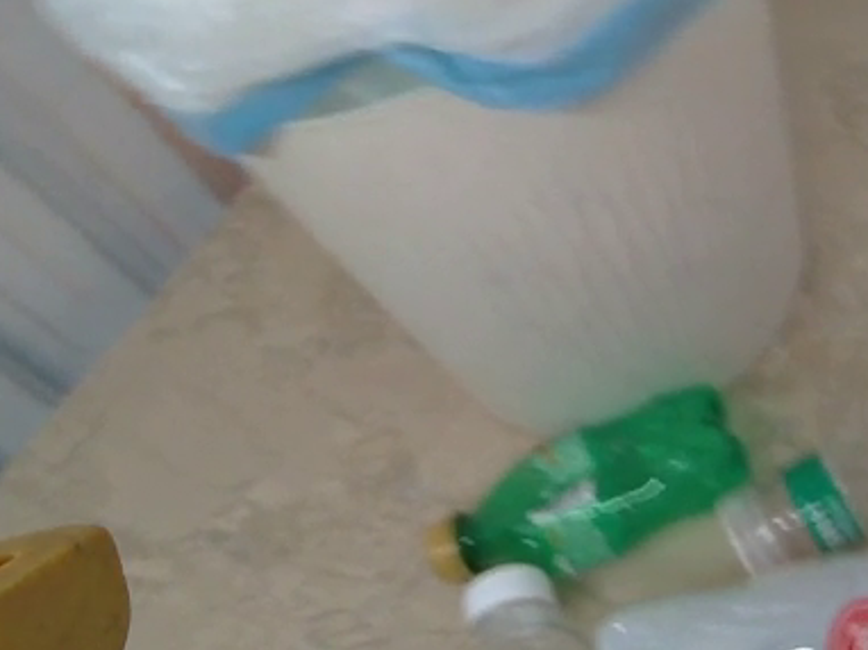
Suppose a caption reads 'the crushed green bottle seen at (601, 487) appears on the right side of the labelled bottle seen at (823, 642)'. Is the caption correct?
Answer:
No
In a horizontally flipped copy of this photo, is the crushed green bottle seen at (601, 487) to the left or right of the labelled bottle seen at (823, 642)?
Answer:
Right
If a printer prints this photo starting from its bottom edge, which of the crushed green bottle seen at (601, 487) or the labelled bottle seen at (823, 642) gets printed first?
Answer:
The labelled bottle
